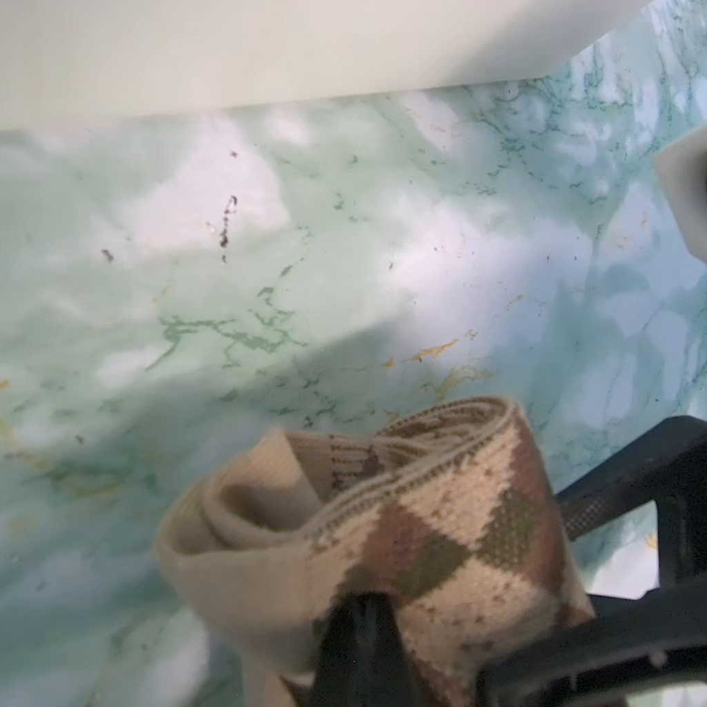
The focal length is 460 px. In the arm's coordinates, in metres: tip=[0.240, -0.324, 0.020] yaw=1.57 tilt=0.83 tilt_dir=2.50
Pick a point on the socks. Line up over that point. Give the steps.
Socks: at (446, 538)
Going straight down, the gripper lands at: (354, 615)
Error right in the image ≈ 0.005 m
Error up in the image ≈ 0.017 m
Image right, in the arm's axes = (cos(yaw), sin(yaw)) = (cos(1.57), sin(1.57)) = (0.001, 1.000)
Image up, in the arm's axes = (-sin(yaw), cos(yaw)) = (-1.000, 0.001)
Move = error right · image right + error up · image up = 0.005 · (0.001, 1.000) + 0.017 · (-1.000, 0.001) = (-0.017, 0.005) m
New position = tip + move = (0.240, -0.324) + (-0.017, 0.005) = (0.223, -0.319) m
Length of the move = √((-0.017)² + 0.005²) = 0.018 m
Already lined up (within 0.02 m)? 0.018 < 0.02, so yes
